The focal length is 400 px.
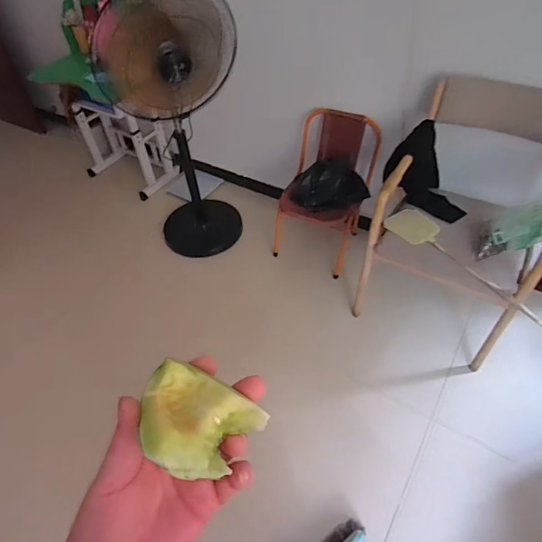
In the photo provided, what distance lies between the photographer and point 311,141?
1.825m

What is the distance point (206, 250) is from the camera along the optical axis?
84.26 inches

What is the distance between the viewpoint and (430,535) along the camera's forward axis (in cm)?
135.0

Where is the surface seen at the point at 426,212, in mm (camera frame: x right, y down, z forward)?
(591, -222, 1534)

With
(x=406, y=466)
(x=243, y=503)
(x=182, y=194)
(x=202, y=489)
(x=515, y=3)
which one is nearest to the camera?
(x=202, y=489)

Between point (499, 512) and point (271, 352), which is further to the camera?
point (271, 352)

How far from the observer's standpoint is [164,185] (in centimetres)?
236.8

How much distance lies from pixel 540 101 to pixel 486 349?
0.887 m

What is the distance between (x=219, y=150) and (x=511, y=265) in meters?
1.599

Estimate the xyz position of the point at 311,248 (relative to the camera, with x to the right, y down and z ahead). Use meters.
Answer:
(0.192, -0.106, 1.883)

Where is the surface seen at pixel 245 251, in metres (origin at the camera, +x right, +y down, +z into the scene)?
(-0.131, -0.103, 2.067)

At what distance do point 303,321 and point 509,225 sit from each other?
3.041 feet

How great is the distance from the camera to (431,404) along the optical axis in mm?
1499

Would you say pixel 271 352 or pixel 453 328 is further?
pixel 271 352

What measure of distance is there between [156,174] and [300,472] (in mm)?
1836

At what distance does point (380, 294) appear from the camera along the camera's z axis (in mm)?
1613

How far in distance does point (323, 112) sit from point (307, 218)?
46.0cm

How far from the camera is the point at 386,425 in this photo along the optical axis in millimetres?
1536

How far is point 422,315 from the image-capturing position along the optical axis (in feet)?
5.023

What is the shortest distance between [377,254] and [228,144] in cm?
115.5

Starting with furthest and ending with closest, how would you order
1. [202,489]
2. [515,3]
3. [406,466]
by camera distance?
[515,3], [406,466], [202,489]

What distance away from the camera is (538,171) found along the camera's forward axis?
1.466 m

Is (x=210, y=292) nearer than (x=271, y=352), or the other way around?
(x=271, y=352)
